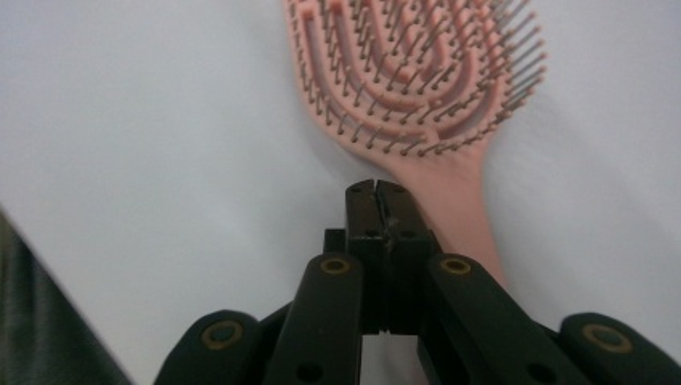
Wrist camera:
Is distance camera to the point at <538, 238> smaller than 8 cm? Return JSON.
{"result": false}
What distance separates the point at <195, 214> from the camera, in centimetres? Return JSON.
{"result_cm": 11.7}
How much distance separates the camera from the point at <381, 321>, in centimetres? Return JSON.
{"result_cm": 7.8}
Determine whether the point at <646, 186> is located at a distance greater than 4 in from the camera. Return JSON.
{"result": true}
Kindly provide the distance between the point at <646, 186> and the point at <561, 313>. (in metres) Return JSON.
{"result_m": 0.054}
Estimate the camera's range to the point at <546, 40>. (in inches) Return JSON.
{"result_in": 4.9}
